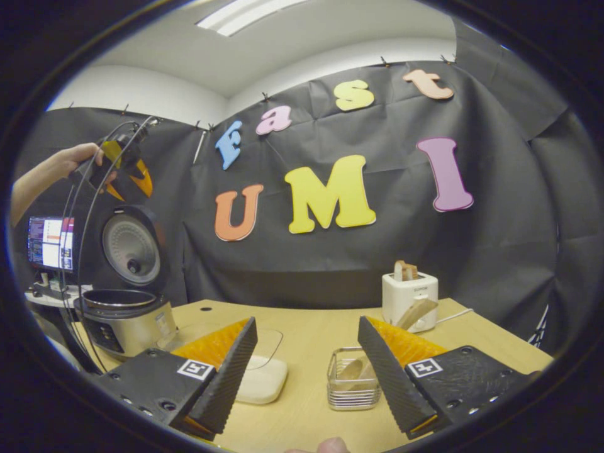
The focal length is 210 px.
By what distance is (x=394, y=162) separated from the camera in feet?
2.24

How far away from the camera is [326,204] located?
31.40 inches

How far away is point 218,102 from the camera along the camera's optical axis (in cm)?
204.4

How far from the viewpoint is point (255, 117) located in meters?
1.18

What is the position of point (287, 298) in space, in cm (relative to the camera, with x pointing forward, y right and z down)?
(82.1, -6.3, 34.2)

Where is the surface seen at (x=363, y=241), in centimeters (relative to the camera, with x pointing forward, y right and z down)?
(70.1, 21.8, 5.8)

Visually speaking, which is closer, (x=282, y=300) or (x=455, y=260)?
(x=455, y=260)

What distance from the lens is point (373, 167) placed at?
0.72m

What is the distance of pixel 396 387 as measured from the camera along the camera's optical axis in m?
0.06

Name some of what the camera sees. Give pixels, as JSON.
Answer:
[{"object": "pale wooden spoon", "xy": [415, 313]}, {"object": "clear ribbed chopstick holder", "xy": [351, 384]}]

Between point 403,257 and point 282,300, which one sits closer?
point 403,257

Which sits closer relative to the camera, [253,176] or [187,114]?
[253,176]

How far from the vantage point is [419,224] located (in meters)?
0.61

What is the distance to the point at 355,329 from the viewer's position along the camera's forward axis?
20.14 inches

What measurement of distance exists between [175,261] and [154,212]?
386mm

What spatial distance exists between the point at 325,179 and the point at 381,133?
0.33m

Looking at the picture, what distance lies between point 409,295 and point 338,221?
41.9 centimetres

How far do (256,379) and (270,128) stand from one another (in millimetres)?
1250
